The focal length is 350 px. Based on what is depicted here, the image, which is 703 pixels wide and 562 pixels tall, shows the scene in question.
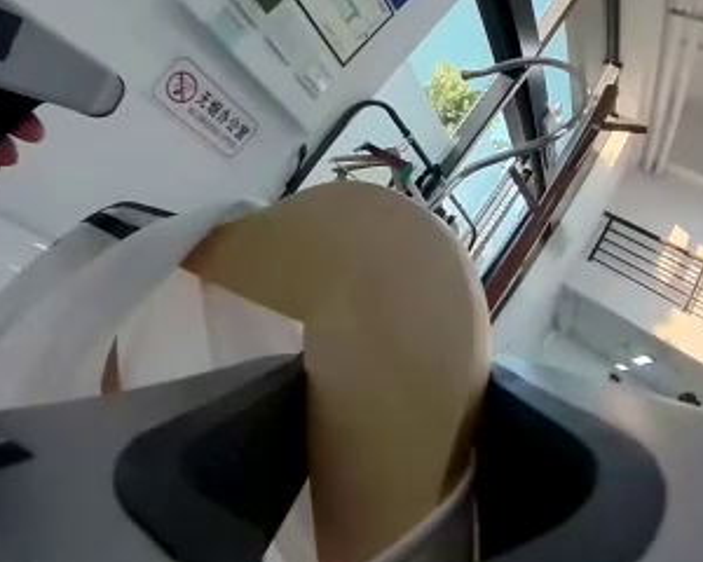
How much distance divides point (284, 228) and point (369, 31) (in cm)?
84.8

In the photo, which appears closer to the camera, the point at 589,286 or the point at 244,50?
the point at 244,50

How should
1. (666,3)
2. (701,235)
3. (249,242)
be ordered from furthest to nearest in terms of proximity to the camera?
(701,235)
(666,3)
(249,242)

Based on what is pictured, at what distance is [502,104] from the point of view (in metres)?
1.675

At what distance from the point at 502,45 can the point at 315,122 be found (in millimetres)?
1440

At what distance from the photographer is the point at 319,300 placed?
0.322 feet

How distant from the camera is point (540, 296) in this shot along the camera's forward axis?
13.150 ft

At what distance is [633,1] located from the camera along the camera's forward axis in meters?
2.010

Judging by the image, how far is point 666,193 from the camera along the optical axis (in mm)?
3892

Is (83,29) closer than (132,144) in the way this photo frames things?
Yes

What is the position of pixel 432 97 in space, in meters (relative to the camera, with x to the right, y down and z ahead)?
(0.382, -0.868, 1.501)

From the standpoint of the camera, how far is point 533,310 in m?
4.107

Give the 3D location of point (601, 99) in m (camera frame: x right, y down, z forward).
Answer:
(0.476, -0.320, 0.509)

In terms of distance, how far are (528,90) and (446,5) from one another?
132.7 centimetres

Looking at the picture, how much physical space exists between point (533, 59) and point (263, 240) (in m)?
2.187

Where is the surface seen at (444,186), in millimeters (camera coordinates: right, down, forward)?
(338, -338, 1232)

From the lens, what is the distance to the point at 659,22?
204.4 centimetres

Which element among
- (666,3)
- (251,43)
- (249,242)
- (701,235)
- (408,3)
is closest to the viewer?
(249,242)

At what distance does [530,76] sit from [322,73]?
1696 mm

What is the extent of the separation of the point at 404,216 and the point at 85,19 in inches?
28.38

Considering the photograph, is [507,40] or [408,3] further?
[507,40]

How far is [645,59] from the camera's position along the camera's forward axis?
8.299ft

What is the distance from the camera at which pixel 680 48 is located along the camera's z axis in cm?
222.4
